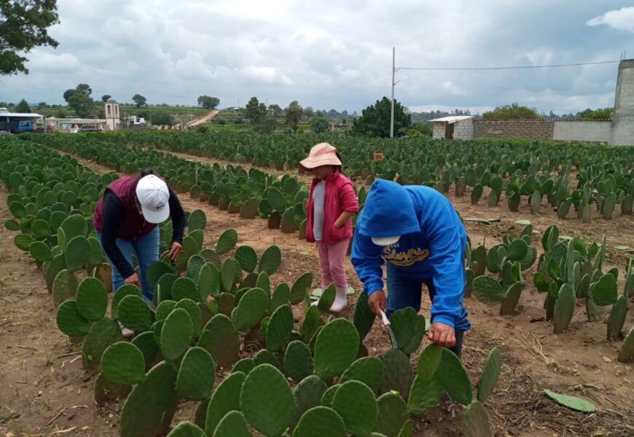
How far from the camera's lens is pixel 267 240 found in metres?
5.20

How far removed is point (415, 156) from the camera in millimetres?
11305

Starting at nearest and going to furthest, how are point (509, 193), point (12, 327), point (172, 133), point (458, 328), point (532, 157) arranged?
point (458, 328)
point (12, 327)
point (509, 193)
point (532, 157)
point (172, 133)

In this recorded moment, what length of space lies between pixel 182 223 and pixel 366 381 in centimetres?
154

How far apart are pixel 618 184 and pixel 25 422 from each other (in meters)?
7.42

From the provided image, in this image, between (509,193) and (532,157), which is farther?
(532,157)

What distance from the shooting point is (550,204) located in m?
6.89

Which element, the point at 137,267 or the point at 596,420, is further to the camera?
the point at 137,267

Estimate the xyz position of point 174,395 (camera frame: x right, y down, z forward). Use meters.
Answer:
(-0.55, 0.69, 1.93)

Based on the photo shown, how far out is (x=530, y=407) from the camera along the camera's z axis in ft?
7.38

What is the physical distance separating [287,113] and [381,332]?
4757 centimetres

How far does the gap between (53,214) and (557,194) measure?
18.7 feet

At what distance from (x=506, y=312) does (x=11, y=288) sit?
3.60m

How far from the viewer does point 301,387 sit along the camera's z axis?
1746 millimetres

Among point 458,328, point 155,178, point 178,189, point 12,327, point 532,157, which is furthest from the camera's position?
point 532,157

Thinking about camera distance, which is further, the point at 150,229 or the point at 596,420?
the point at 150,229

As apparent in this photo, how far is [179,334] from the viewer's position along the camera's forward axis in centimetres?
190

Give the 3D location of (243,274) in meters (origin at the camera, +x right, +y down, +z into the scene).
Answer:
(-0.59, 0.45, 3.93)

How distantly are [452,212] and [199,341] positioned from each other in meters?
1.23

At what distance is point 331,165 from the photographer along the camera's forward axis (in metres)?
2.94

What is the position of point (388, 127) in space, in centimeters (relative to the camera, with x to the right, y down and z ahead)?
(479, -617, 3338)

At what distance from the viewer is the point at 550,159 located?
10.5m

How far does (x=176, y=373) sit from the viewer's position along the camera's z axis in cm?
192
